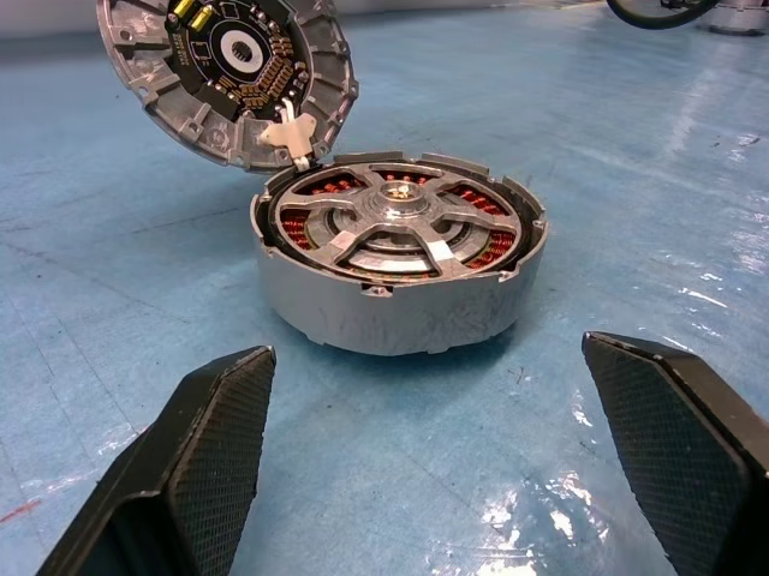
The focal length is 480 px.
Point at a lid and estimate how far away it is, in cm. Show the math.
Pixel: (225, 75)
Edge pixels: (125, 85), (357, 85)
Apparent span = 357 - 125 = 232 px
Actual span ≈ 8.3 cm
Depth = focal length * actual span / apparent span = 480 * 8.3 / 232 = 17.2 cm
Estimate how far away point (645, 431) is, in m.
0.081
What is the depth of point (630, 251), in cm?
19.8
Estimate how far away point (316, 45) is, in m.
0.180
